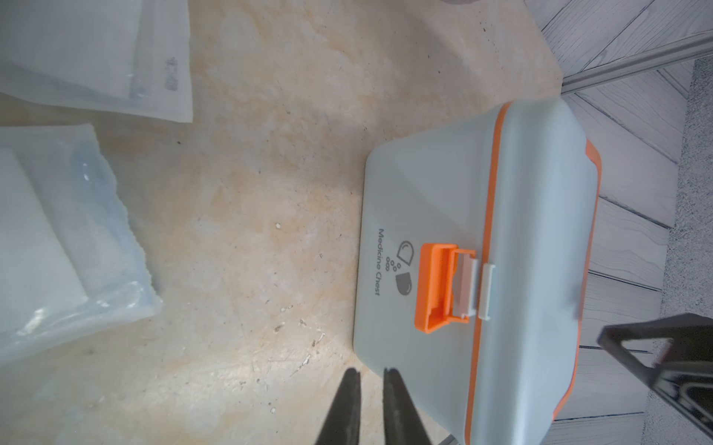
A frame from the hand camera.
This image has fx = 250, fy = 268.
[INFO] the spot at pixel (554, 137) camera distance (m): 0.13
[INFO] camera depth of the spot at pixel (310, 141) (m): 0.21
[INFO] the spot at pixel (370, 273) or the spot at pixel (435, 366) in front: spot at pixel (435, 366)
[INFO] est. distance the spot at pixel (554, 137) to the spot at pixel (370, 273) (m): 0.16
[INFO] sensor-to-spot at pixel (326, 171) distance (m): 0.22
